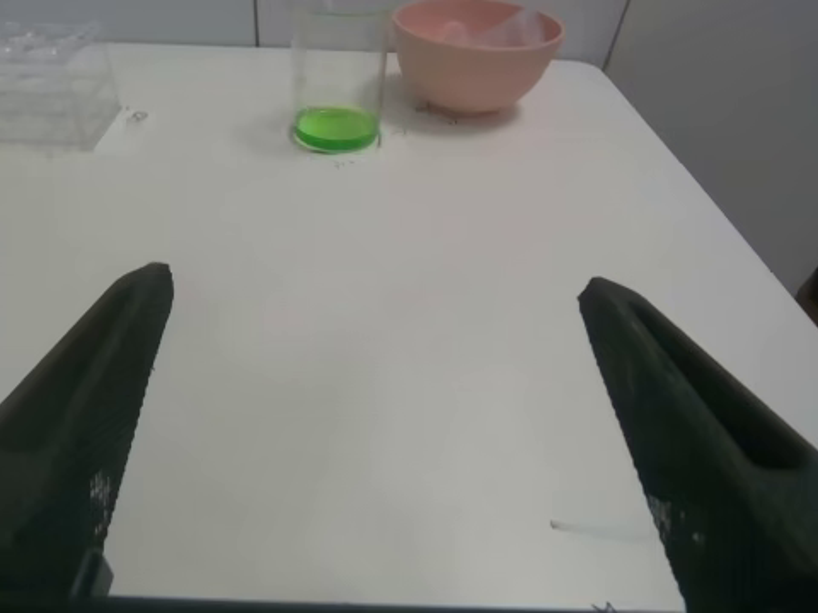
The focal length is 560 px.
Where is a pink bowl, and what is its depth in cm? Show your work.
Location: (472, 79)
Opposite edges: (399, 57), (553, 57)
Size in pixels = 553 - 399 = 154 px
Real size: about 12.6 cm
Distance = focal length * real size / size in pixels = 560 * 12.6 / 154 = 45.8 cm
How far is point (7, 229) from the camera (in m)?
0.370
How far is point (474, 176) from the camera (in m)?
0.435
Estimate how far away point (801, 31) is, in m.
0.600
